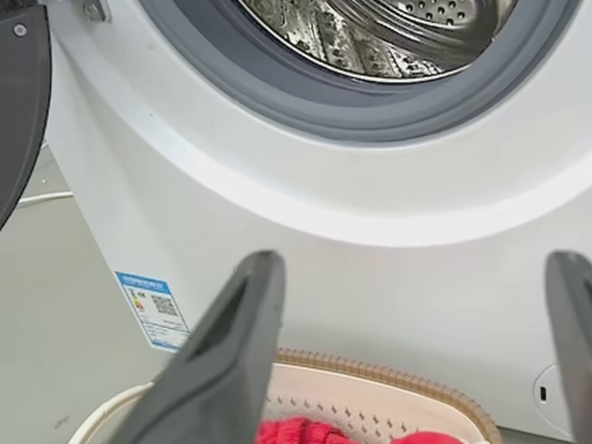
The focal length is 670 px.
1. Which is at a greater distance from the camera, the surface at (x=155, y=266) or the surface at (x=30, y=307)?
The surface at (x=30, y=307).
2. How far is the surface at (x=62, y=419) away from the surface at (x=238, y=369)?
0.762 m.
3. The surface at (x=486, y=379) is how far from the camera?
0.555 m.
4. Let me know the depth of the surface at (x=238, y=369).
0.088 m.
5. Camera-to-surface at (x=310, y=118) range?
0.499 m.
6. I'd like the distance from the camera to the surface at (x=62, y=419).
0.781 m.
